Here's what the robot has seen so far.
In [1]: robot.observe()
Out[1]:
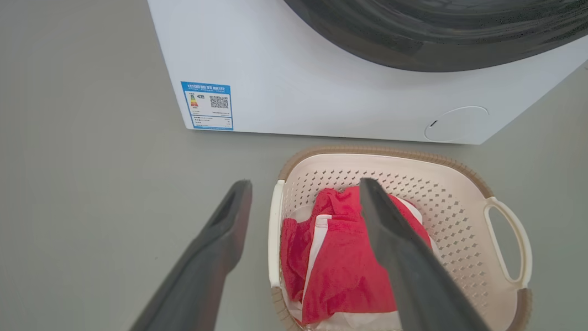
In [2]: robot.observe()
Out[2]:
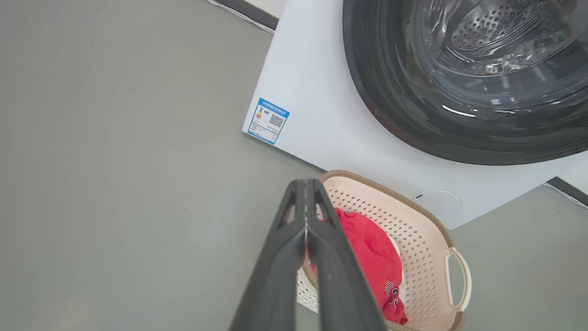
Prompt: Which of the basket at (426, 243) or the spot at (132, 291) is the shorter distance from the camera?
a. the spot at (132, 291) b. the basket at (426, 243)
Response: a

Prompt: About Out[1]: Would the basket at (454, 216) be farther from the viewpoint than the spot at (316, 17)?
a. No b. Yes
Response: b

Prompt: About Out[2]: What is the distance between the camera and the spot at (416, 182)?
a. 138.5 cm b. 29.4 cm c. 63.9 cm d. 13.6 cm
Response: c

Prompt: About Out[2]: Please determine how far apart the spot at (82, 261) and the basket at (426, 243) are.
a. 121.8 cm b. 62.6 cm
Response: b

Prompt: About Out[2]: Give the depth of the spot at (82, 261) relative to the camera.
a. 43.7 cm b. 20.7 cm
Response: a

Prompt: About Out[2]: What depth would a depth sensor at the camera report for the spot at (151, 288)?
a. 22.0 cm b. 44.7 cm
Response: b

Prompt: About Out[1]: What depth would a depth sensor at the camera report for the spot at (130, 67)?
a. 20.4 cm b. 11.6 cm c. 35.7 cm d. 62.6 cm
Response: d

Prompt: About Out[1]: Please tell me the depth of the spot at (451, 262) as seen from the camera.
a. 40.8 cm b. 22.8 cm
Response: a

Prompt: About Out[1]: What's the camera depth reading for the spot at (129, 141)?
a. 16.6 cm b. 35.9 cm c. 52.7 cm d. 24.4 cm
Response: c

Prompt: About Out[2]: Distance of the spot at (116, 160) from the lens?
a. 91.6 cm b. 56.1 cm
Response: b

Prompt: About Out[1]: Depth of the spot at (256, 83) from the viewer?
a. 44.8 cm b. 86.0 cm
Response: a

